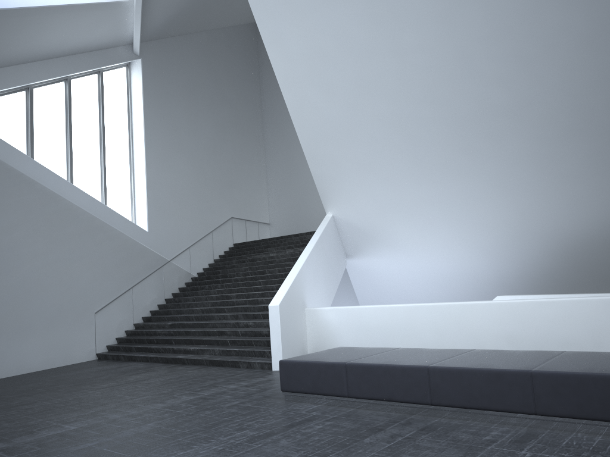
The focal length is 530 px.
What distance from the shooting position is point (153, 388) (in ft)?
30.1

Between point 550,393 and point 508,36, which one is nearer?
point 550,393

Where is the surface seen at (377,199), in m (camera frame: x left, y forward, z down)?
(-1.95, 14.25, -0.78)

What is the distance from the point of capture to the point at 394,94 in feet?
36.1

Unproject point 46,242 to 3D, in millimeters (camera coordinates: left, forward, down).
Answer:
(6593, 13487, 357)

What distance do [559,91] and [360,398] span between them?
6.17 metres

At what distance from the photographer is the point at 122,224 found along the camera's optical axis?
52.6ft

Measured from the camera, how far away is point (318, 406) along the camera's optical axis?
6919 millimetres

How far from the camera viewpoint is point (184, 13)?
1843cm

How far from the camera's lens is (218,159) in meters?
21.4

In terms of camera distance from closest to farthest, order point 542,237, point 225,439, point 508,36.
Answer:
point 225,439 → point 508,36 → point 542,237

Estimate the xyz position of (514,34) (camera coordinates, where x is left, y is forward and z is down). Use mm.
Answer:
(-3427, 8647, -3174)

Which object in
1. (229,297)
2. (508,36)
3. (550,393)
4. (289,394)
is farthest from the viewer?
(229,297)

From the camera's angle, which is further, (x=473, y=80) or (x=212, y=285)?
(x=212, y=285)

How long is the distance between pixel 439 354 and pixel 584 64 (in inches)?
208

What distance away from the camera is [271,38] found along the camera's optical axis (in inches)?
456

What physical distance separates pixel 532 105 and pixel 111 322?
12250mm

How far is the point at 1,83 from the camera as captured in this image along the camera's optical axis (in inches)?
504

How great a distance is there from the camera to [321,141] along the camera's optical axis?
1352cm

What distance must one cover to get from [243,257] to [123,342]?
5587 millimetres

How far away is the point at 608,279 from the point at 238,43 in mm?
18365

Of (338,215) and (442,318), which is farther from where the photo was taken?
(338,215)

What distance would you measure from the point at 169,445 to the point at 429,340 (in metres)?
5.92
